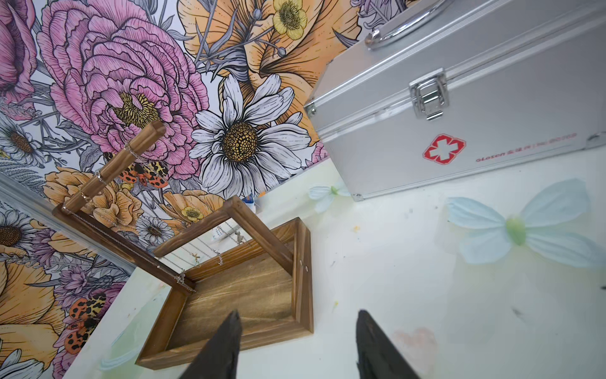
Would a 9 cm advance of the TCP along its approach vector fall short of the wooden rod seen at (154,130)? yes
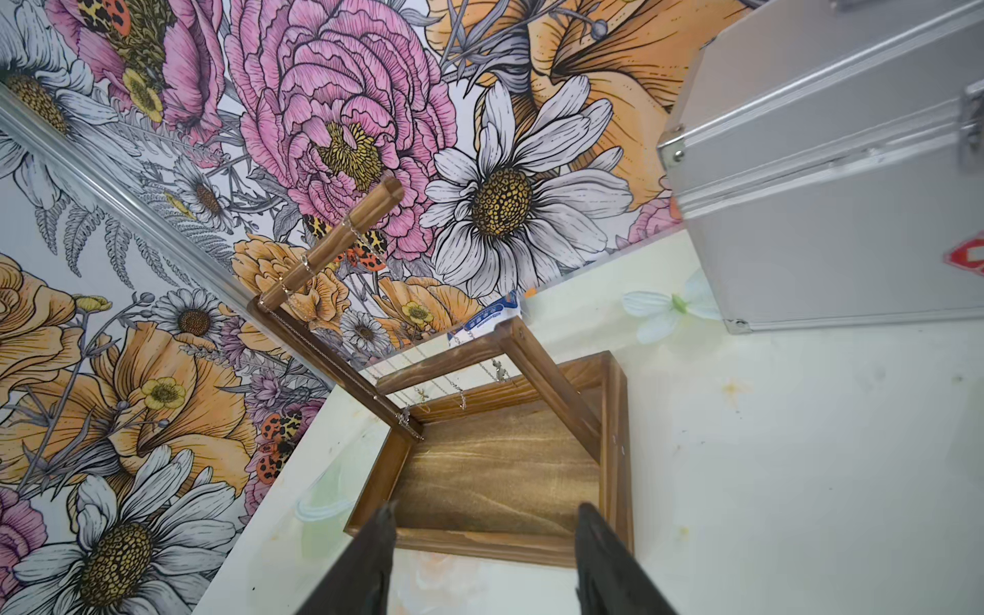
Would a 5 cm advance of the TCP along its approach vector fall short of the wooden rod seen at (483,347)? yes
